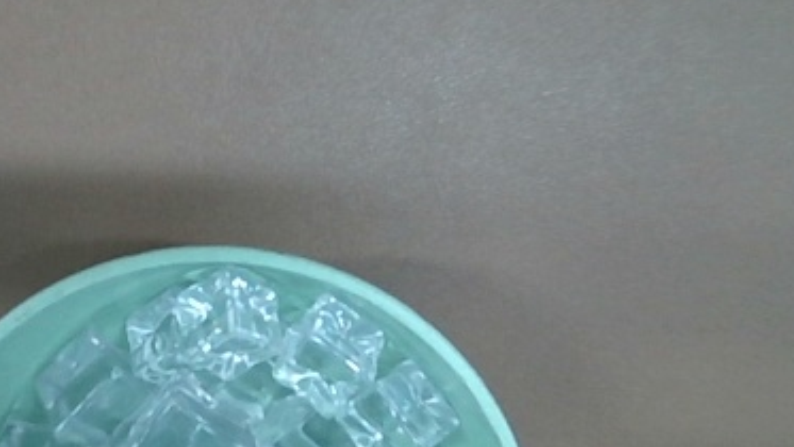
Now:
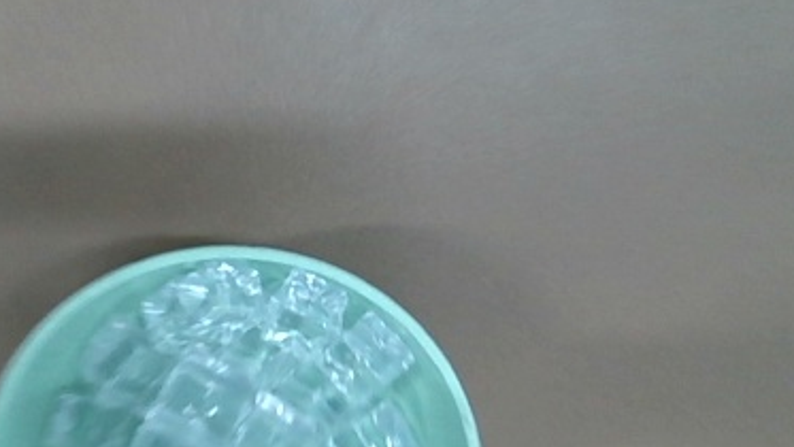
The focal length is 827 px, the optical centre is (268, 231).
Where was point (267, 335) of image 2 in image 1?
[279, 373]
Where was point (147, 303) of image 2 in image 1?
[134, 319]
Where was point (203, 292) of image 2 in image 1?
[206, 310]
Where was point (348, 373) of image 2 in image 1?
[374, 433]
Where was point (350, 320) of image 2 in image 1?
[384, 367]
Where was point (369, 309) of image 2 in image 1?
[408, 356]
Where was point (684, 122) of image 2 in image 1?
out of view
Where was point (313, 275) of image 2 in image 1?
[346, 305]
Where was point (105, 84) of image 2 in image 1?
[114, 52]
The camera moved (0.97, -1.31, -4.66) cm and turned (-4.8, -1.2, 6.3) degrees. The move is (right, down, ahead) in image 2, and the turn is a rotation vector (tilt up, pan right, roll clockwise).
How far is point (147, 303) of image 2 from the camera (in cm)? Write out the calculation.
Match in image 1: (134, 319)
Lens distortion: small
Corrected for the turn = (134, 319) rotated by (4.8, 1.2, -6.3) degrees = (159, 262)
Disparity in y = 262 - 303 = -41 px
Pixels from centre = 262 - 231 = 31 px
Depth = (focal length * move down - pixels from centre * move ahead) / disparity = (827 * (-1.31) - 31 * (-4.66)) / (-41) = (-1083.37 - (-144.46)) / (-41) = -938.91 / (-41) = 22.9 cm
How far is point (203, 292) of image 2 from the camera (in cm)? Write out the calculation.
Match in image 1: (206, 310)
Lens distortion: small
Corrected for the turn = (206, 310) rotated by (4.8, 1.2, -6.3) degrees = (229, 246)
Disparity in y = 246 - 292 = -46 px
Pixels from centre = 246 - 231 = 15 px
Depth = (focal length * move down - pixels from centre * move ahead) / disparity = (827 * (-1.31) - 15 * (-4.66)) / (-46) = (-1083.37 - (-69.9)) / (-46) = -1013.47 / (-46) = 22.0 cm
